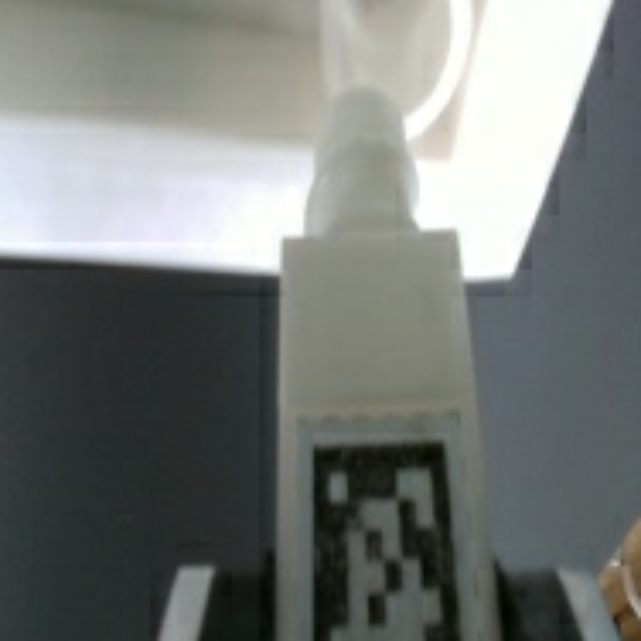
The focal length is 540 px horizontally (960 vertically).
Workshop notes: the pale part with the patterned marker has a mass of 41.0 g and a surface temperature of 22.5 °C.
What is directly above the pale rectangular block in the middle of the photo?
A pale rounded, cylinder-like piece is directly above the block.

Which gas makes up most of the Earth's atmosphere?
Nitrogen

Which one is more in the foreground, the point at (73, 223) or the point at (639, 158)?
The point at (73, 223) is closest.

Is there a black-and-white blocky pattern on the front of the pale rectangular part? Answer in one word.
Yes

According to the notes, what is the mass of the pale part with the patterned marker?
41.0 g

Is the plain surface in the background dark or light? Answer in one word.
Dark

What distance separates the point at (141, 8) from the camera? [cm]
Estimated at 14.1 cm.

